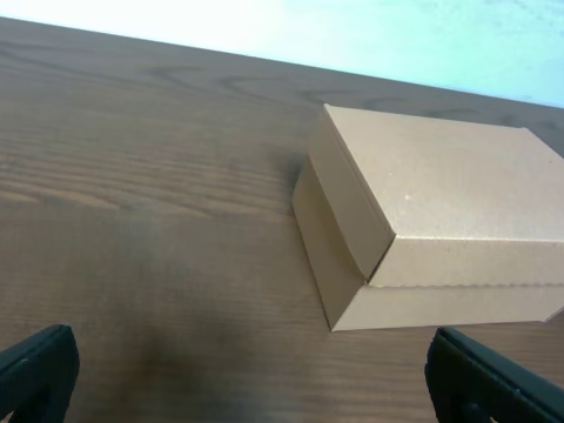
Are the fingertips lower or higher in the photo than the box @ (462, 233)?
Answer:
lower
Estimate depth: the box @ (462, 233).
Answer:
8 inches
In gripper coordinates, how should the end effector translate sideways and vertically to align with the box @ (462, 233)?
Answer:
5 inches right, 1 inch down
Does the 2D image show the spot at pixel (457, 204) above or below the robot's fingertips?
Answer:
above
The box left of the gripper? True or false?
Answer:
false
